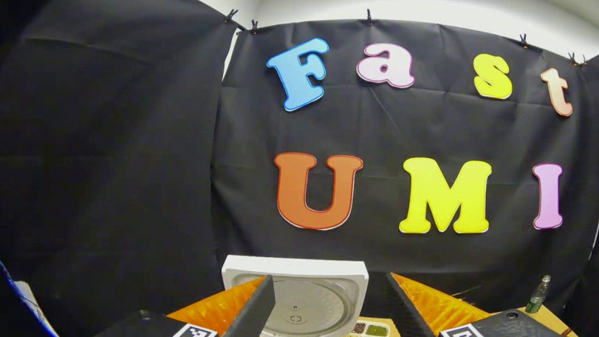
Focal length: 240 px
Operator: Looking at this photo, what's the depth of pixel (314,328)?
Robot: It's roughly 34.3 cm from the lens.
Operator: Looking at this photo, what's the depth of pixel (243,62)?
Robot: It's roughly 99.1 cm from the lens.
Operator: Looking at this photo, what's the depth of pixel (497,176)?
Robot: It's roughly 61.9 cm from the lens.
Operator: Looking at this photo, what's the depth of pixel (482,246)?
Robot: It's roughly 59.6 cm from the lens.
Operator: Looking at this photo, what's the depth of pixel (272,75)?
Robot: It's roughly 94.6 cm from the lens.
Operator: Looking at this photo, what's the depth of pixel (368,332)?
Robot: It's roughly 51.0 cm from the lens.
